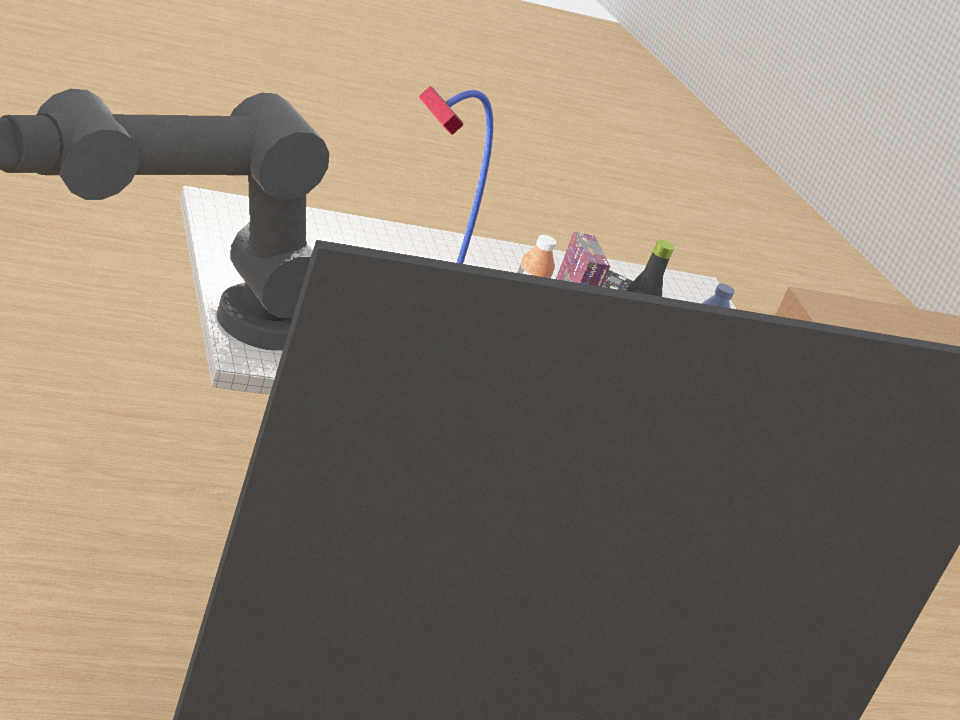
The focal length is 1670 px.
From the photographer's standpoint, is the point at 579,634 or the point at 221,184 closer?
the point at 579,634

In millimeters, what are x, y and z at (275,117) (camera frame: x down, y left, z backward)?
(-329, 277, -2269)

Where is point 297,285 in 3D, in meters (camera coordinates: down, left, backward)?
(-0.107, 0.262, -2.400)

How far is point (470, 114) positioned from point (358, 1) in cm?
94.8

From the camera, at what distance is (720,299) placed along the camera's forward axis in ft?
8.880

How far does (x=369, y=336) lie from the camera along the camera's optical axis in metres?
1.960

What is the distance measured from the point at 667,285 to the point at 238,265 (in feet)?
3.049

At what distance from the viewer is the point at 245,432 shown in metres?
3.858

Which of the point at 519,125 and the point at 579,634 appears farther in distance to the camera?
the point at 519,125

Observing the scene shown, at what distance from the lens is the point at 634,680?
239.3 cm

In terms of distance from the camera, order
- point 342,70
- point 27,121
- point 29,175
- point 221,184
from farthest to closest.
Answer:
point 342,70 > point 221,184 > point 29,175 > point 27,121

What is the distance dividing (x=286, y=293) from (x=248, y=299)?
7.1cm

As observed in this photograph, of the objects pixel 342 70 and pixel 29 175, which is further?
pixel 342 70

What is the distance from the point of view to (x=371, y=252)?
6.262 feet

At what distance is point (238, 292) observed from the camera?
2478mm

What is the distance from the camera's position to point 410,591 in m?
2.199

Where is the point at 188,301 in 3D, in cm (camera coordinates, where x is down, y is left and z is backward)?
(-14.9, 74.4, -427.1)

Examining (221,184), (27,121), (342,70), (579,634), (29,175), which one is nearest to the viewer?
(27,121)

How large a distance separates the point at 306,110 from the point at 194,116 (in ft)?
10.895

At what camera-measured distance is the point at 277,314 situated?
7.915ft

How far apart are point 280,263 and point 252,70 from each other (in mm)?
3452

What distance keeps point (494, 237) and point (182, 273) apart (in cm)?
114.1

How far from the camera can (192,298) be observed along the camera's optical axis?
4289mm
